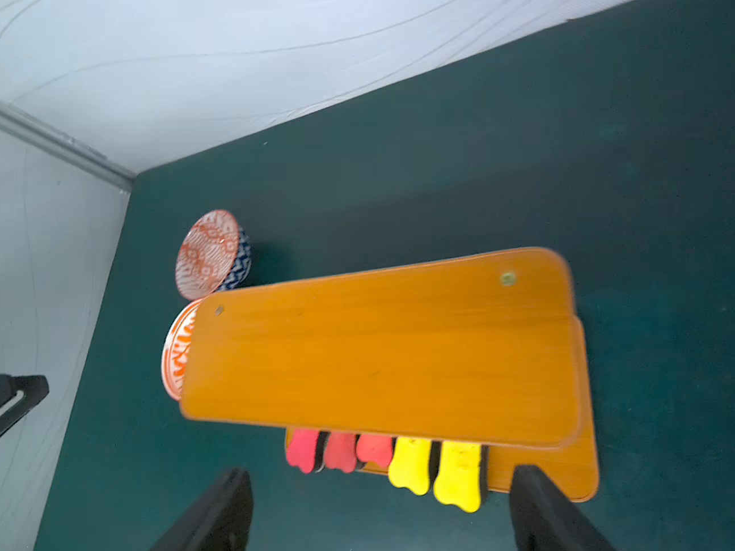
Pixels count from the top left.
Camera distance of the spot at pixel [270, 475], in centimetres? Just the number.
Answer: 41.5
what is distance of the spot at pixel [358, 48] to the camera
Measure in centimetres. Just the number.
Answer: 48.8
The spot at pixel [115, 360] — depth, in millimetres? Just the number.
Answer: 623
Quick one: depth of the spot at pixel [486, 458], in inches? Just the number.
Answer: 12.2
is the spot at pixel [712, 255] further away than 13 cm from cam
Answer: Yes.
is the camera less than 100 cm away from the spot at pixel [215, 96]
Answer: Yes.
